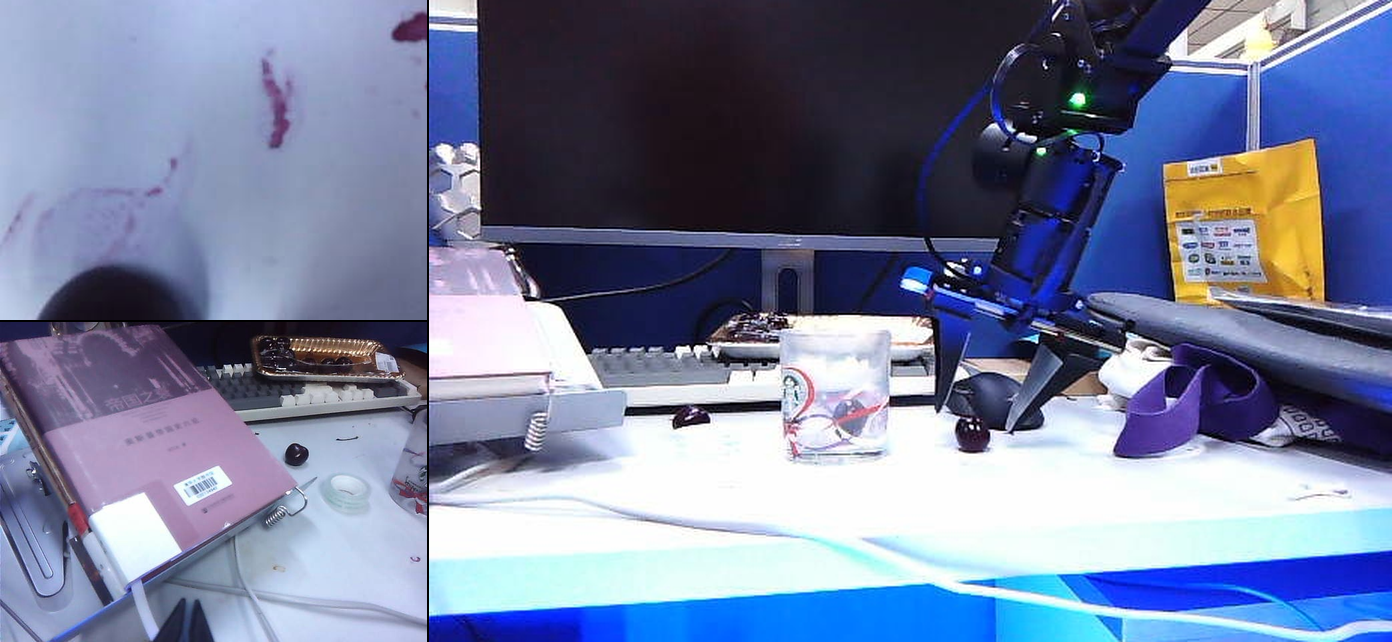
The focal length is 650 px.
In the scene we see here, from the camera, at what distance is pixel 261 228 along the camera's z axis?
11.4 centimetres

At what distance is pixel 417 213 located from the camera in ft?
0.357

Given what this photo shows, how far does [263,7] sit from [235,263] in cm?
4.4

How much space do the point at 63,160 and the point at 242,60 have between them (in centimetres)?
3.8

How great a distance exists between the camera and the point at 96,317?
0.104 meters

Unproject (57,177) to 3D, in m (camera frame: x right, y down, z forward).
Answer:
(-0.029, 0.003, 0.119)

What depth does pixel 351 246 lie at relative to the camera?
0.366 feet

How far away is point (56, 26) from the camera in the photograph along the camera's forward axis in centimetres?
11.4

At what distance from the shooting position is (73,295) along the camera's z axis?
109 mm

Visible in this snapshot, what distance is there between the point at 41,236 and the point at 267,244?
43mm

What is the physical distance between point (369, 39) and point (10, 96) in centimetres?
6.4

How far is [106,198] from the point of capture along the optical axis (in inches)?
4.65

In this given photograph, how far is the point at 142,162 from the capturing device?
4.55 inches

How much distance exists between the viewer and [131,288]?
0.110 metres

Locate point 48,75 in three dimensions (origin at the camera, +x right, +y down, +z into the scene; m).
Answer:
(-0.030, -0.015, 0.116)

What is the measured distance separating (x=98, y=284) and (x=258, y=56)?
47 mm

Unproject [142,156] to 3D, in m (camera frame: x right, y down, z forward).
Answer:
(-0.013, -0.001, 0.115)
